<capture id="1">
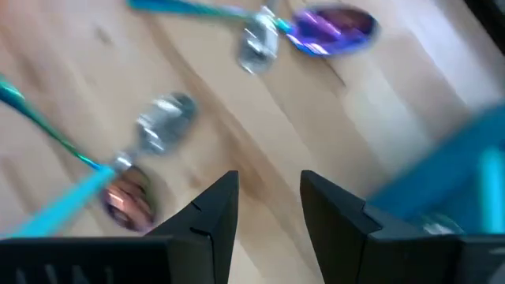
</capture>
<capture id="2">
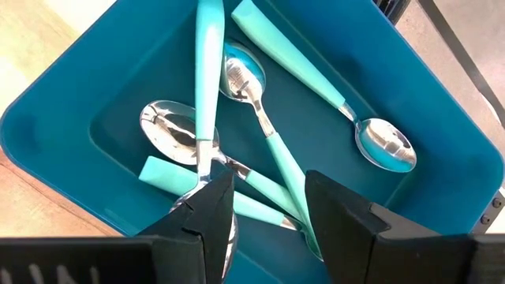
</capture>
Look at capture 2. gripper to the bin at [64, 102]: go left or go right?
left

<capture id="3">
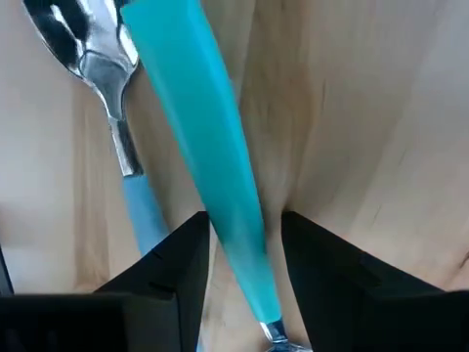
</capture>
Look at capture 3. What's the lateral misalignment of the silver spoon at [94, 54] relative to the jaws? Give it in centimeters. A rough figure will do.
left by 5 cm

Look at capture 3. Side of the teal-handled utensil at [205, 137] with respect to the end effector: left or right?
left

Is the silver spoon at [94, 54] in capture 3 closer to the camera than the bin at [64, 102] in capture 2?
yes

